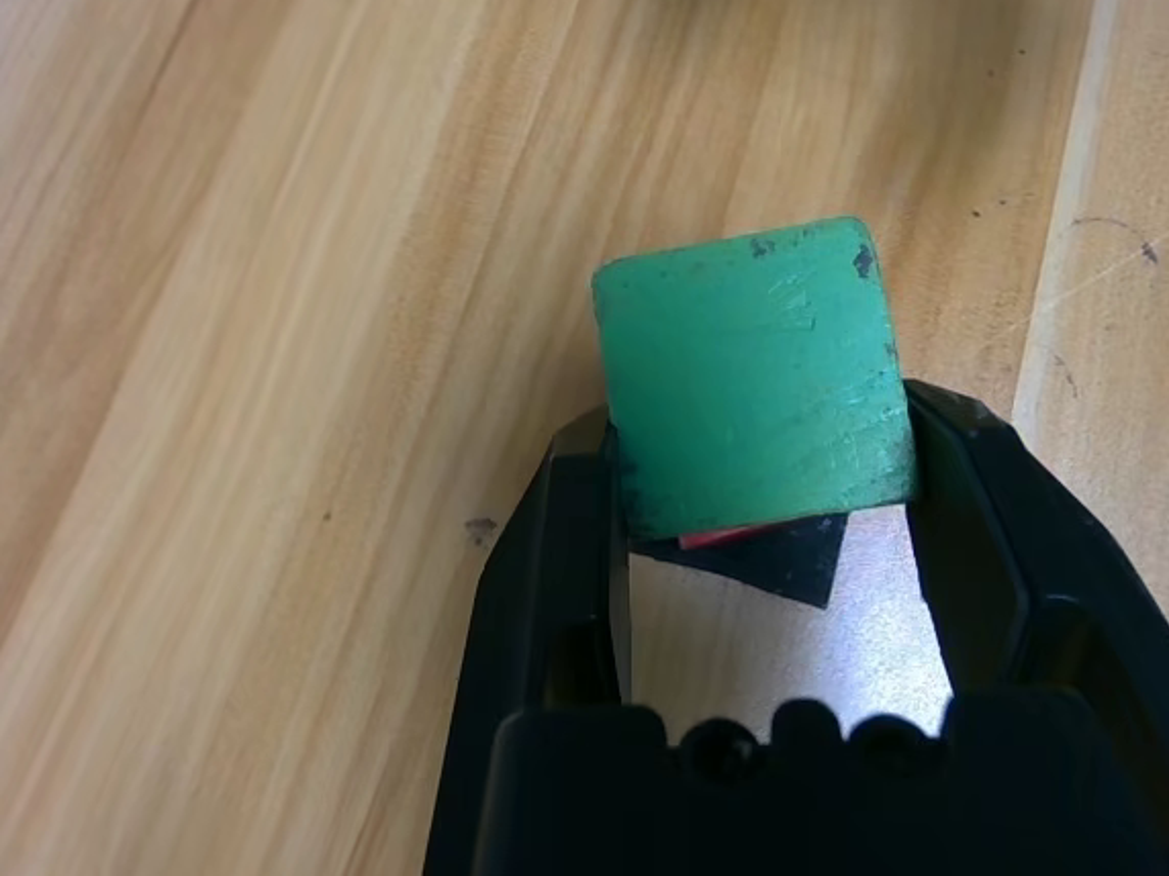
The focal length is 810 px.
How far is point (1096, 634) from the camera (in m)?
0.076
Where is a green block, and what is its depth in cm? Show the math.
Location: (757, 376)
Endpoints: (609, 406), (897, 355)
Size in the image = √((897 − 609)² + (406 − 355)²) = 292 px
Physical size ≈ 4.2 cm
Distance from the camera = focal length × physical size / size in the image = 810 × 4.2 / 292 = 11.7 cm
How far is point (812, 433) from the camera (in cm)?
11.4
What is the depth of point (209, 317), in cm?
20.7
